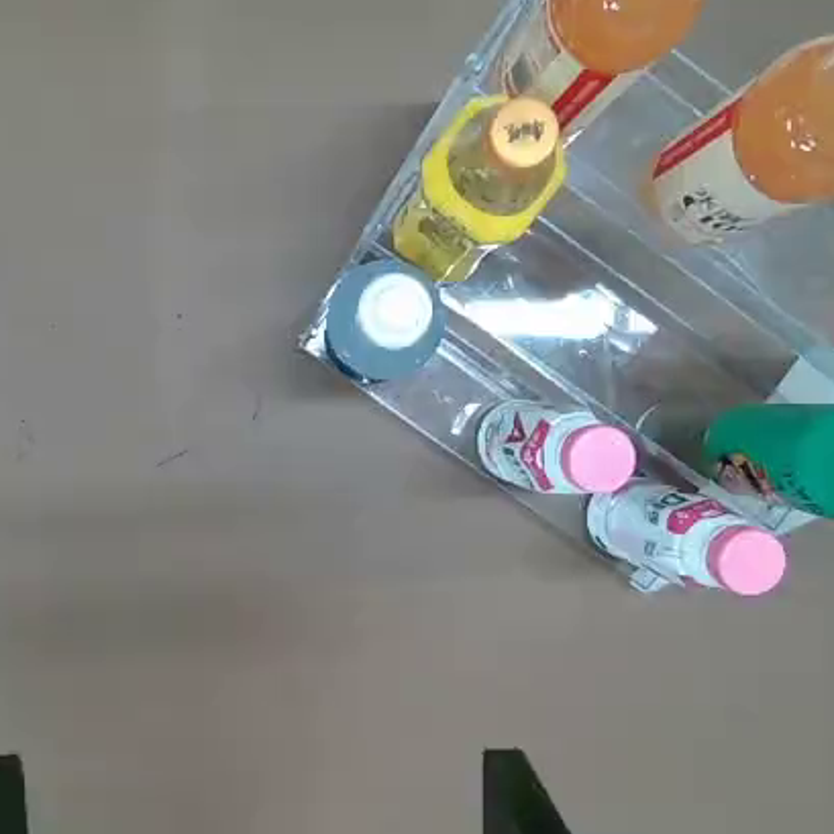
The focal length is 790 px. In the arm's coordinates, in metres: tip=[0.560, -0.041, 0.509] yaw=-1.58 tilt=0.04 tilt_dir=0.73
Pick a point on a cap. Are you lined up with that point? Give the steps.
Cap: at (747, 559)
Going straight down, the gripper lands at: (311, 491)
Offset right in the image ≈ 0.257 m
Offset up in the image ≈ -0.020 m
Image right, in the arm's axes = (cos(yaw), sin(yaw)) = (cos(-1.58), sin(-1.58)) = (-0.009, -1.000)
Image up, in the arm's axes = (-sin(yaw), cos(yaw)) = (1.000, -0.009)
Move = offset right × image right + offset up × image up = 0.257 × (-0.009, -1.000) + (-0.020) × (1.000, -0.009) = (-0.022, -0.257) m
Target = tip + move = (0.560, -0.041) + (-0.022, -0.257) = (0.538, -0.298) m
Distance to move = √((-0.022)² + (-0.257)²) = 0.258 m
Lined up (within 0.02 m)? 0.258 ≥ 0.02, so no
